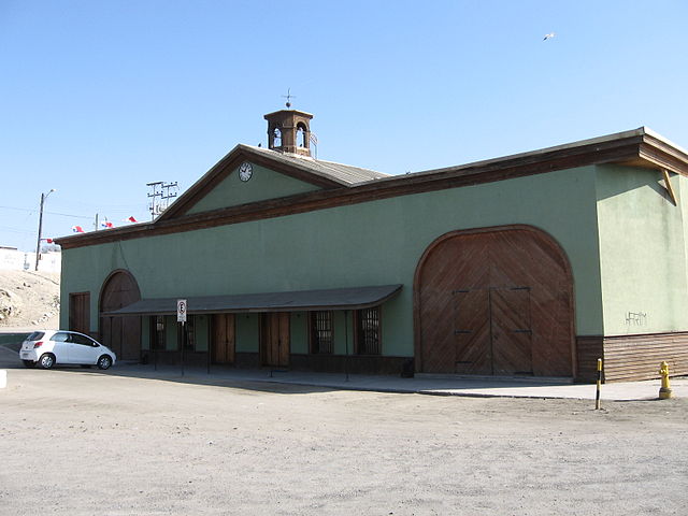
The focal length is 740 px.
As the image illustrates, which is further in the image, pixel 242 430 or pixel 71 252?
pixel 71 252

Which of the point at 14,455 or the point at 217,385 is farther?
the point at 217,385

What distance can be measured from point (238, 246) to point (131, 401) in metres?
11.2

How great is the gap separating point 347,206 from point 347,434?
40.2 ft

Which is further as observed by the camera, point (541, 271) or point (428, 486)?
point (541, 271)

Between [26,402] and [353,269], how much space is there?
9.96 m

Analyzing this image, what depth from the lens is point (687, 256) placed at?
20.4m

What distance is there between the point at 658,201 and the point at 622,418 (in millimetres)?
9156

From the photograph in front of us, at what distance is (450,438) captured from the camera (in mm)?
10375

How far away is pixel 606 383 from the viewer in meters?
16.9

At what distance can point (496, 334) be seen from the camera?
18.7 metres

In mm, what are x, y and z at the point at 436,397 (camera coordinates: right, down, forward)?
(2027, 3034, 16172)

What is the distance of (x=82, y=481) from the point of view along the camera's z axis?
777cm

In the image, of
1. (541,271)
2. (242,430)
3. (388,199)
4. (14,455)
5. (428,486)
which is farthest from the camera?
(388,199)

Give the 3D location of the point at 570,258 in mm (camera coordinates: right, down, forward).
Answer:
(5313, 13, 17422)

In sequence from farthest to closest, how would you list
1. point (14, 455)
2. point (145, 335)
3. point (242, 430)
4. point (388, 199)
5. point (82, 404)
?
point (145, 335)
point (388, 199)
point (82, 404)
point (242, 430)
point (14, 455)

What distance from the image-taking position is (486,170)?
18719 millimetres

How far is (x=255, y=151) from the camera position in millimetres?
25453

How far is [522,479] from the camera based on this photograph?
24.6 ft

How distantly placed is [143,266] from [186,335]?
408 centimetres

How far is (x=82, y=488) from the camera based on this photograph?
7.43 m

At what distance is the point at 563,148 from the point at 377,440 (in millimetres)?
9900

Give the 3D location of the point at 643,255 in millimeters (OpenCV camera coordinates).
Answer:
(7465, -67, 18500)
